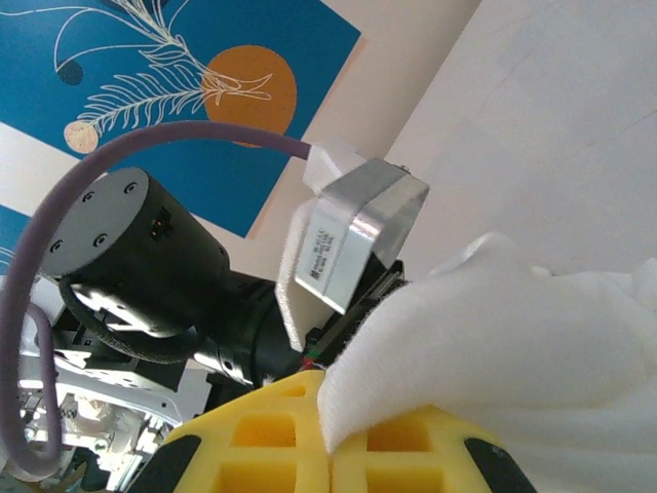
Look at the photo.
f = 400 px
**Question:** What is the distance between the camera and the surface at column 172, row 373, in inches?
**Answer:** roughly 9.4 inches

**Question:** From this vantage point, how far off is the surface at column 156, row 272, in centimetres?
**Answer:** roughly 16.1 centimetres

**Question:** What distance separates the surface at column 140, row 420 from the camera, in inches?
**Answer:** roughly 48.1 inches

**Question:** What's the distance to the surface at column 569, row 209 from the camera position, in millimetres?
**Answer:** roughly 334 millimetres

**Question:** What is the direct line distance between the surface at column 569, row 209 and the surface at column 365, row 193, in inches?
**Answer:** roughly 11.1 inches

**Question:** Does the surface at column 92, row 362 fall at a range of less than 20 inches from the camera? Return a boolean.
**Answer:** true

